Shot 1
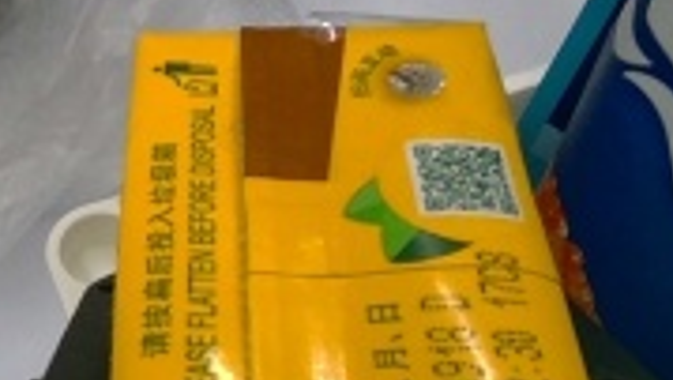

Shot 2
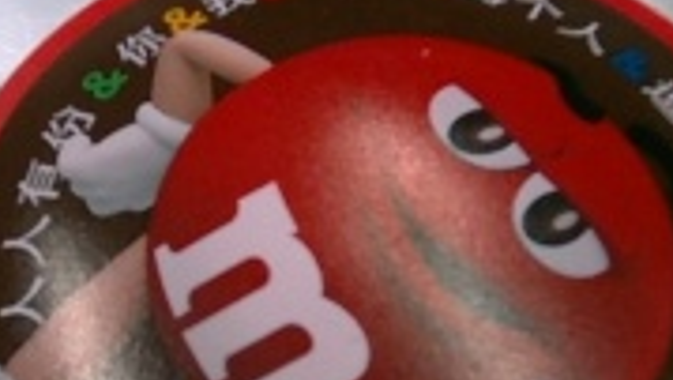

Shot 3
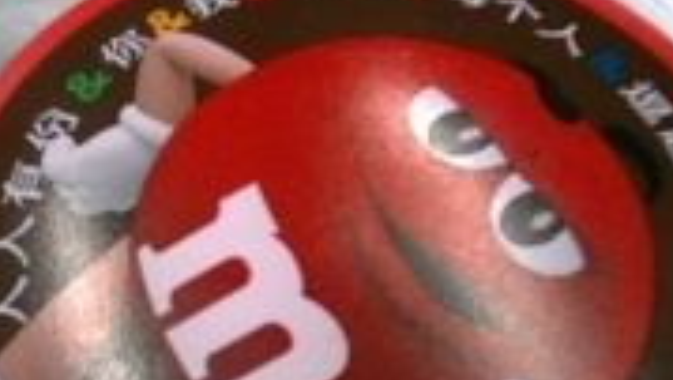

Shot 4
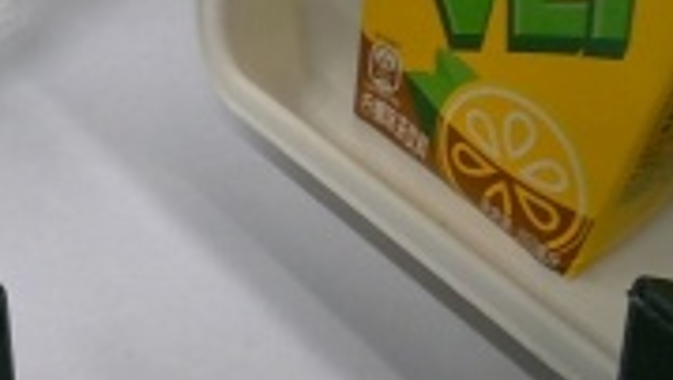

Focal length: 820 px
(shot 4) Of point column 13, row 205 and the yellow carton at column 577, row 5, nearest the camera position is the yellow carton at column 577, row 5.
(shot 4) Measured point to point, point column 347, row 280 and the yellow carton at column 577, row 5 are 70 millimeters apart.
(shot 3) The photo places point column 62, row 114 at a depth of 81 millimeters.
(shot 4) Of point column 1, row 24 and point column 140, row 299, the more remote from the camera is point column 1, row 24.
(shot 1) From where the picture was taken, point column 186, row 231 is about 81 millimeters away.
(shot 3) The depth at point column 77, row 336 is 70 millimeters.
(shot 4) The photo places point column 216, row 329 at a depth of 164 millimeters.
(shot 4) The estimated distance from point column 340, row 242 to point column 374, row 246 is 7 millimeters.
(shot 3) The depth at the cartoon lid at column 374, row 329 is 74 millimeters.
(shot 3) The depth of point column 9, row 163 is 77 millimeters.
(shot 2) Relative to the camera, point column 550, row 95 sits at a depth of 58 millimeters.
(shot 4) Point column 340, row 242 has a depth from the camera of 179 millimeters.
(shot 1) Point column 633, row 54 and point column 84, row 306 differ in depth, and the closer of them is point column 84, row 306.
